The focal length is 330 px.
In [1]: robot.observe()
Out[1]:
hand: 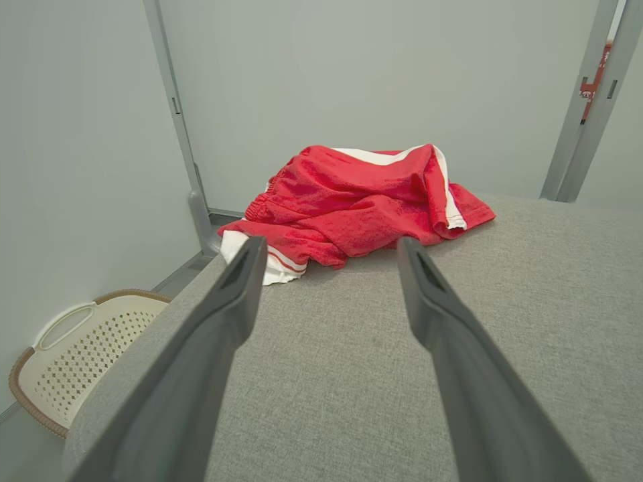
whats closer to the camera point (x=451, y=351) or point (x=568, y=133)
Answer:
point (x=451, y=351)
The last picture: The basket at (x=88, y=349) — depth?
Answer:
about 60.2 centimeters
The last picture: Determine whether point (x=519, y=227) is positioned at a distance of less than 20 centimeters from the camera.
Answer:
no
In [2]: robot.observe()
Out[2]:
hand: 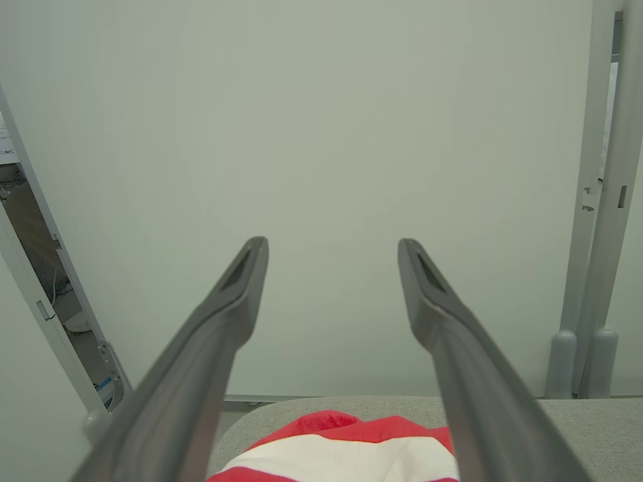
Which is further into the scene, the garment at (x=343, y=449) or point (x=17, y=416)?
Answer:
point (x=17, y=416)
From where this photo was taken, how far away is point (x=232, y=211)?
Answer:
about 59.0 centimeters
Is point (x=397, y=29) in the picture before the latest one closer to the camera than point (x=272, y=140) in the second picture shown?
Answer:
no
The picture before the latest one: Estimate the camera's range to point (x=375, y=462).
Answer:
about 20.3 centimeters
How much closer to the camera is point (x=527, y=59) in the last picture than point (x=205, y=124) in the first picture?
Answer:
49.3 centimeters
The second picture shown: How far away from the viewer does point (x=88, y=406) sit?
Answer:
about 53.2 centimeters
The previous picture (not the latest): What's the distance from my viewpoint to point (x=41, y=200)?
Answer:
about 49.3 centimeters
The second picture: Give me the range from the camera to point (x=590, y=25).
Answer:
about 39.9 centimeters
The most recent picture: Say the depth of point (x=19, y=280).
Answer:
about 44.6 centimeters
